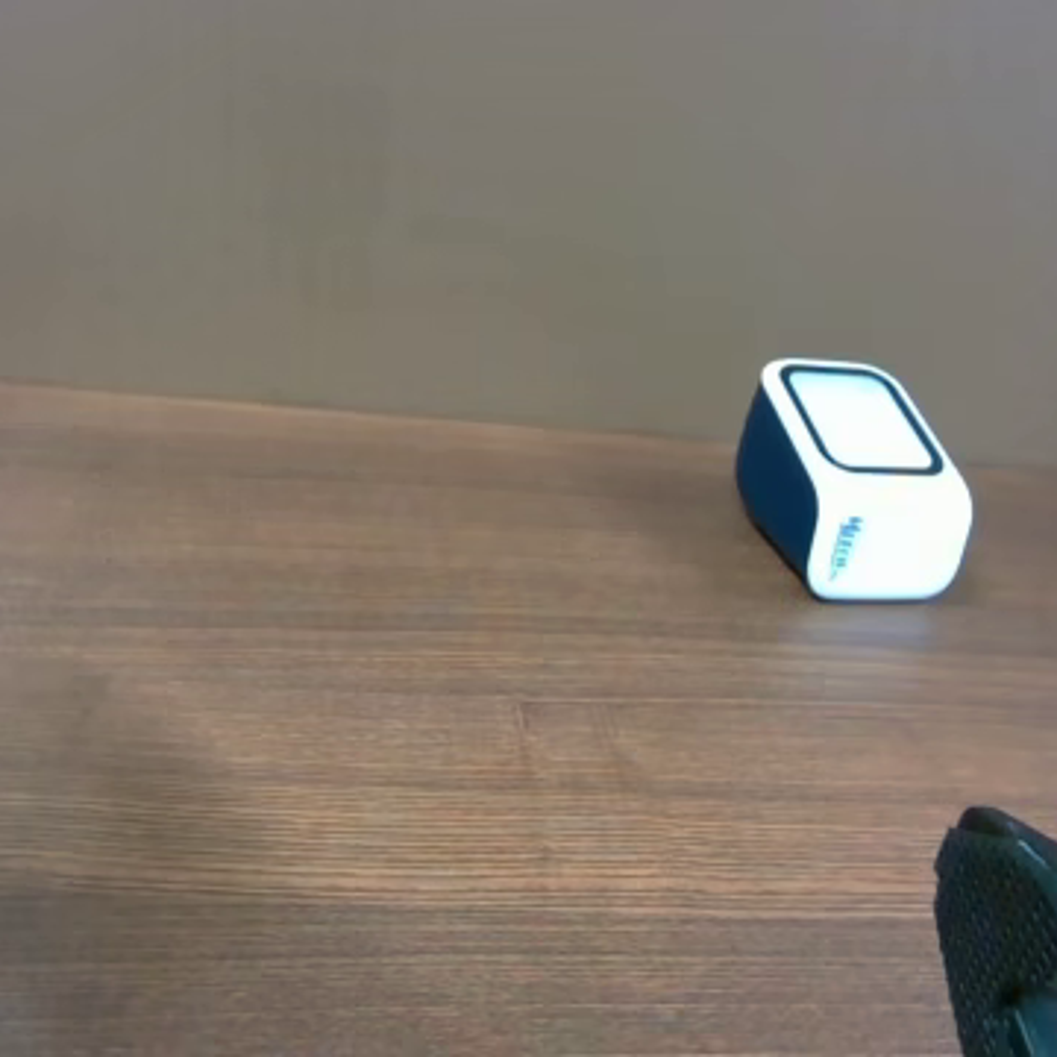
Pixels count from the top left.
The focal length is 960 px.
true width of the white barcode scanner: 116 mm
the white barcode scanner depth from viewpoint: 462 mm
